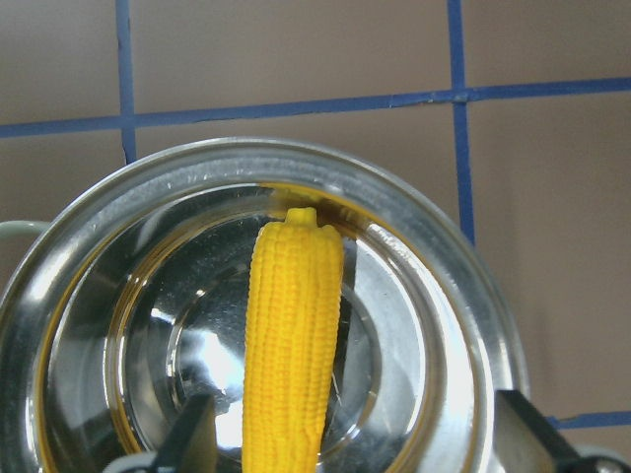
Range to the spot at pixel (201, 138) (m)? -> 0.339m
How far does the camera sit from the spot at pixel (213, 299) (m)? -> 0.305m
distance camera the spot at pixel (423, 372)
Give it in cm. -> 27.7cm
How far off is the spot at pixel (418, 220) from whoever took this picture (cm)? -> 20.0cm
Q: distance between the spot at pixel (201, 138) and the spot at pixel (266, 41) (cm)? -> 8.6cm
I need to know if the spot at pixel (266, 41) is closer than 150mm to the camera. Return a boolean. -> false
